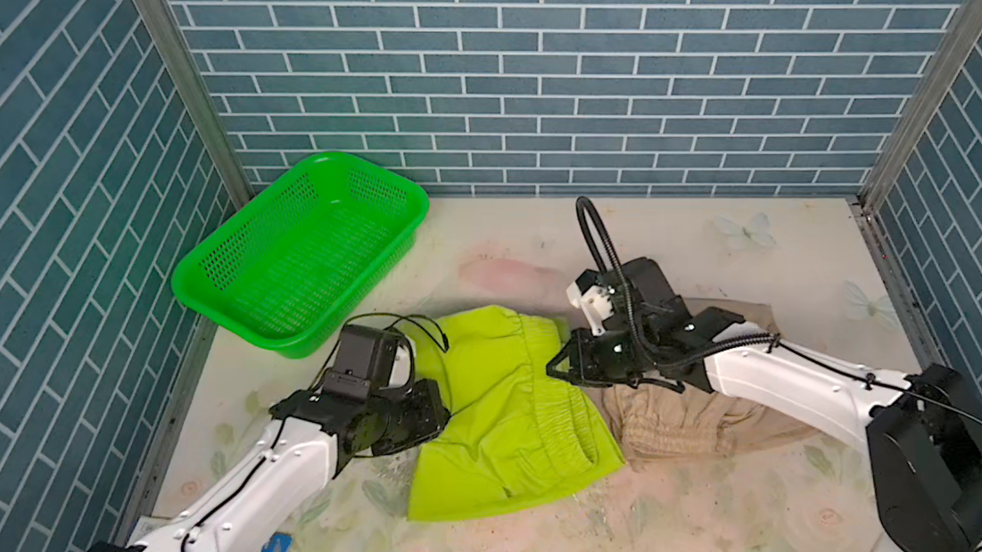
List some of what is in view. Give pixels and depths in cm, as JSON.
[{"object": "green plastic basket", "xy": [294, 256], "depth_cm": 115.8}]
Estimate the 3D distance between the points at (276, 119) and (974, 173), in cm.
114.2
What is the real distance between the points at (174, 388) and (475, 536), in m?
0.551
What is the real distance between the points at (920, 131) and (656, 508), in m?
0.794
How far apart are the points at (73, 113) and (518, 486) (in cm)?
72.7
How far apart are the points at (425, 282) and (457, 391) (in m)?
0.293
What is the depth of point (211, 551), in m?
0.448
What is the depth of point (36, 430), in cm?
74.6
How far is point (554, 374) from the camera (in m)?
0.868
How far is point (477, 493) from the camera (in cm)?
81.3
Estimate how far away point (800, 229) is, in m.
1.231
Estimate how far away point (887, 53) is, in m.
1.047
